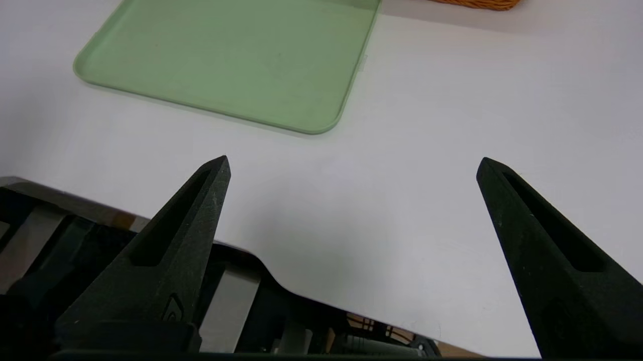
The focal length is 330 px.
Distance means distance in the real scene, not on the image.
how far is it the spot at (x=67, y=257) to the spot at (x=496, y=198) Straight line: 54.9 centimeters.
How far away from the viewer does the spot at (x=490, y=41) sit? Estimated at 42.4 centimeters.
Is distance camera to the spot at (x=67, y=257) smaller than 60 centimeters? Yes
